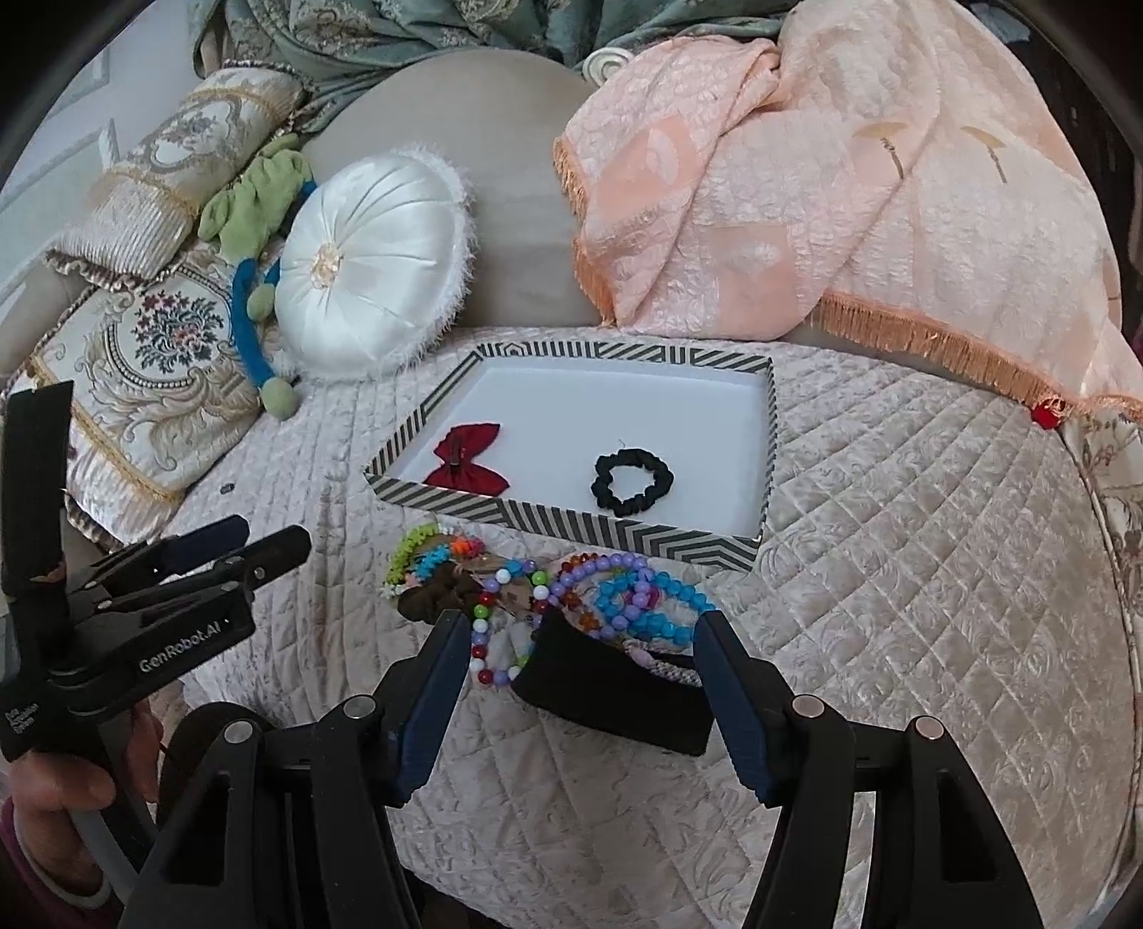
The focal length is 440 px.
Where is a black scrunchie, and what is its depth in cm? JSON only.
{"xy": [633, 456], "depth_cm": 35.4}
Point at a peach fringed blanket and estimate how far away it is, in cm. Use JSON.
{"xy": [859, 217], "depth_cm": 31.9}
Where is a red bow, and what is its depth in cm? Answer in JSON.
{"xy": [462, 443], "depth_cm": 39.5}
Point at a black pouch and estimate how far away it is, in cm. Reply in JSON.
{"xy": [573, 675], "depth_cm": 21.9}
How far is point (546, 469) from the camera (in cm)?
37.4
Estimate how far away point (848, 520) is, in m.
0.289
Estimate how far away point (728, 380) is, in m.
0.414
